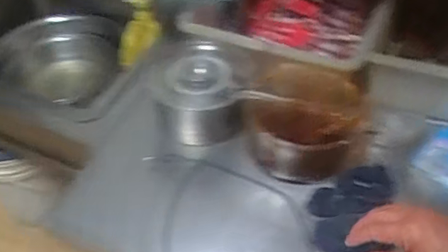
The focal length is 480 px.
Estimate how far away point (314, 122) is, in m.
0.716
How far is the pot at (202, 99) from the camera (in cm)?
82.7
